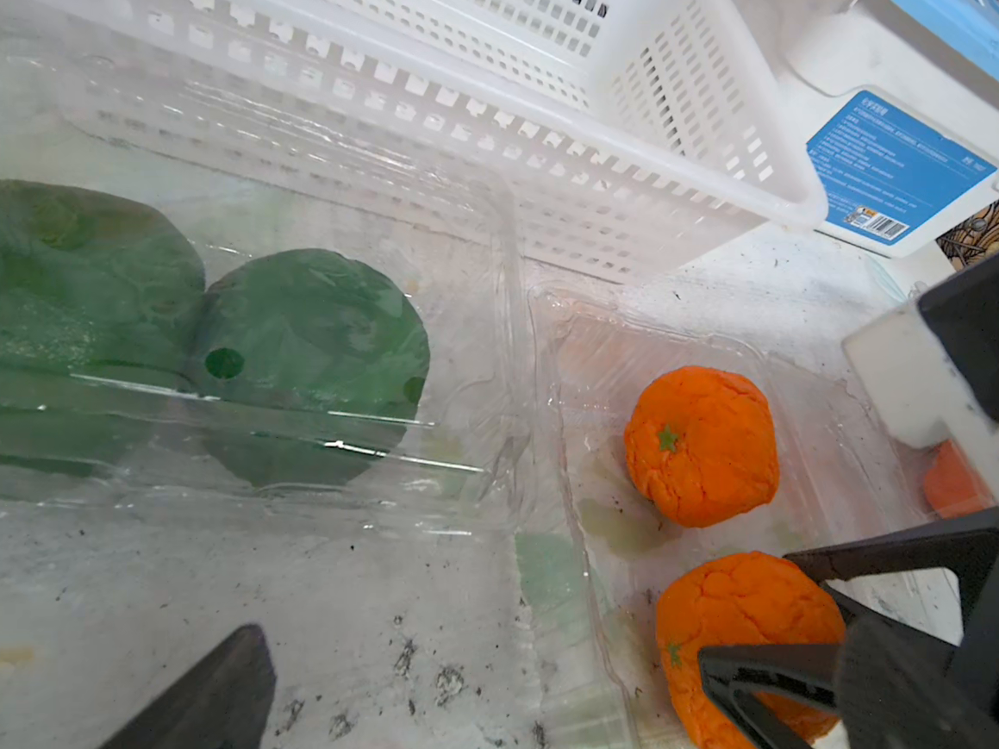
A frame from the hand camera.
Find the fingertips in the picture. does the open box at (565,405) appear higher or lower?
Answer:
Higher
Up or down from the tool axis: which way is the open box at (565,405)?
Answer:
Down
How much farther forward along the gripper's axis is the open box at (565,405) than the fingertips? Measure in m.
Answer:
0.16 meters
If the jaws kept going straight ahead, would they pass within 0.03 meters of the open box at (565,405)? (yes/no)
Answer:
No
